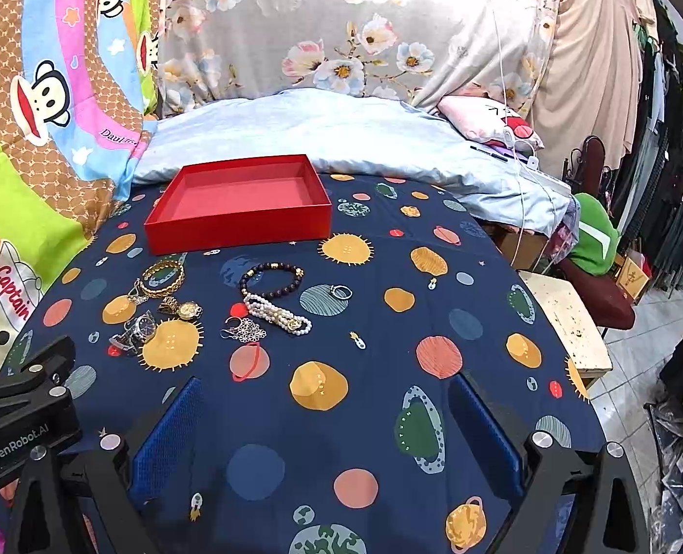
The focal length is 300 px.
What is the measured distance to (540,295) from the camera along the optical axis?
77.1cm

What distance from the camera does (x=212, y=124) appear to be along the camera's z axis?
82.2cm

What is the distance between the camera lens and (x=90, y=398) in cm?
18.1

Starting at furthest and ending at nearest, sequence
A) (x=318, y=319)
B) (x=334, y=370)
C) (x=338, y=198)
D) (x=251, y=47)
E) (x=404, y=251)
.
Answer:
(x=251, y=47), (x=338, y=198), (x=404, y=251), (x=318, y=319), (x=334, y=370)

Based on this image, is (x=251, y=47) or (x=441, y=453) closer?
(x=441, y=453)

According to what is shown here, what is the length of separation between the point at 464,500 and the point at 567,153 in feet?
4.91

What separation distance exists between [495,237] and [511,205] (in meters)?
0.10

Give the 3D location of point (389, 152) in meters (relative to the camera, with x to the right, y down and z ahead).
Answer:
(0.115, -0.294, 0.665)

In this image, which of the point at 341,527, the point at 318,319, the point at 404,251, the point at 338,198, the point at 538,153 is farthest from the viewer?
the point at 538,153

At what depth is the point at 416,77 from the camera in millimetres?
1105

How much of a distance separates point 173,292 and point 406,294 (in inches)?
10.22

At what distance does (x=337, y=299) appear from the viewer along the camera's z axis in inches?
12.29

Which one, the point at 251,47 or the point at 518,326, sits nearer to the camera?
the point at 518,326

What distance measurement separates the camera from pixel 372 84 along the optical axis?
1147 mm

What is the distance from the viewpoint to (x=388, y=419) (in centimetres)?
21.2

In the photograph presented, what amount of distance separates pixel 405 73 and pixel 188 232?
4.052ft

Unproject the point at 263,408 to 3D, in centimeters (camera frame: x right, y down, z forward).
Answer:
(-5.9, 10.0, 21.0)

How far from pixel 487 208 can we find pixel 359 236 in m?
0.41

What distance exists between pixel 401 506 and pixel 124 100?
104.1 centimetres

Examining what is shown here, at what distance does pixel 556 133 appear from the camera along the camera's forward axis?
1.02 meters

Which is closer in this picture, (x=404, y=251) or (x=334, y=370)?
(x=334, y=370)

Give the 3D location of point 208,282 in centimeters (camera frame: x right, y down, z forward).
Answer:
(-14.9, 0.5, 31.6)

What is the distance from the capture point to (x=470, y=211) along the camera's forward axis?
655 millimetres
